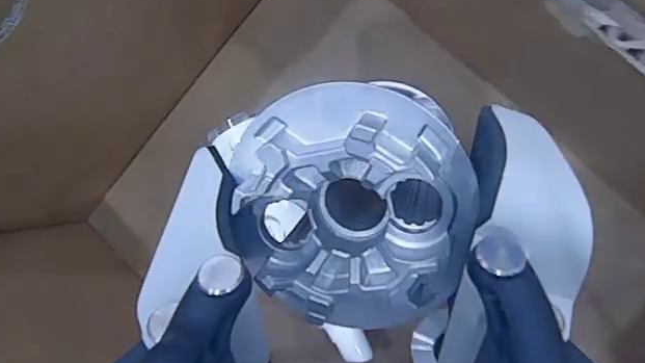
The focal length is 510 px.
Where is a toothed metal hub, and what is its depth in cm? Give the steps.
Location: (353, 204)
Endpoints: (353, 83), (353, 326)
Span in pixels = 326 − 83 = 243 px
Actual span ≈ 5.2 cm
Depth = focal length × actual span / span in pixels = 510 × 5.2 / 243 = 10.9 cm
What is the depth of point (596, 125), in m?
0.186
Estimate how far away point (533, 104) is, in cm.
23.5
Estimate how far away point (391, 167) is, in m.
0.098
